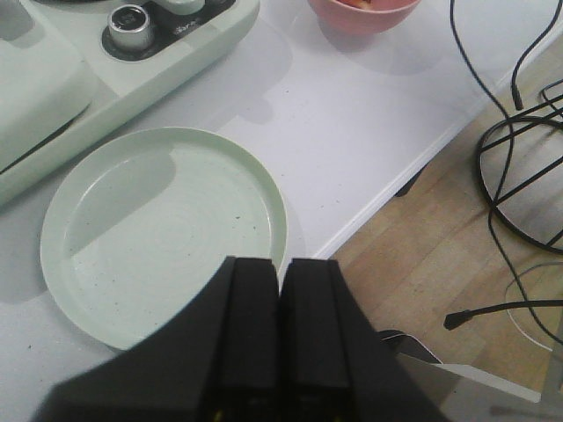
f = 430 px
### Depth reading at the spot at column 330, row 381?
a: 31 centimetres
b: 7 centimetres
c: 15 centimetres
b: 7 centimetres

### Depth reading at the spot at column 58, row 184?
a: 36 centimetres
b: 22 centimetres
a: 36 centimetres

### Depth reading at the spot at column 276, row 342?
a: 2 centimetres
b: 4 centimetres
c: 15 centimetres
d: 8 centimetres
d: 8 centimetres

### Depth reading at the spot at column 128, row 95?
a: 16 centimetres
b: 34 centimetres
b: 34 centimetres

